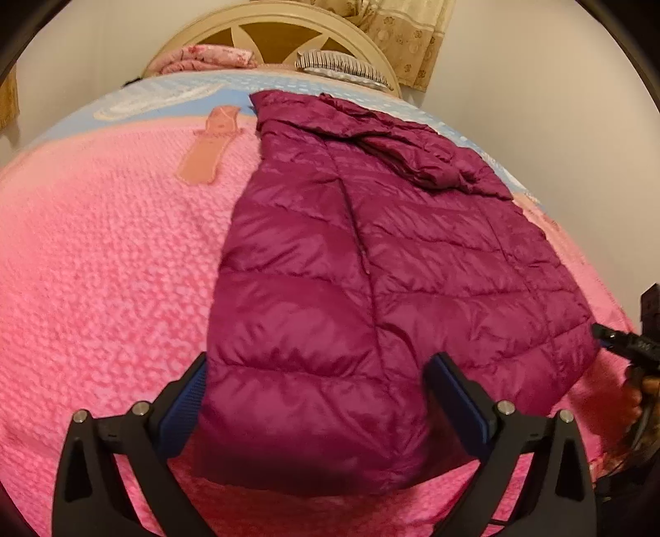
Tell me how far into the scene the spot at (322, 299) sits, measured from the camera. Roughly 10.6 centimetres.
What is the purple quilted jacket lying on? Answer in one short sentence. The purple quilted jacket is lying on a bed with a mostly pink cover.
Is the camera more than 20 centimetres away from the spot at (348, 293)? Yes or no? No
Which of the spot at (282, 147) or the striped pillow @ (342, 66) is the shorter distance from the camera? It looks like the spot at (282, 147) is nearer.
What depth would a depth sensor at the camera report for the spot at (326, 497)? Maybe 7.2 centimetres.
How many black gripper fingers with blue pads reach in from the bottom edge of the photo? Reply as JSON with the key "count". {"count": 2}
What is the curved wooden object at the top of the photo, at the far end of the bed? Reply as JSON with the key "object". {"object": "headboard"}
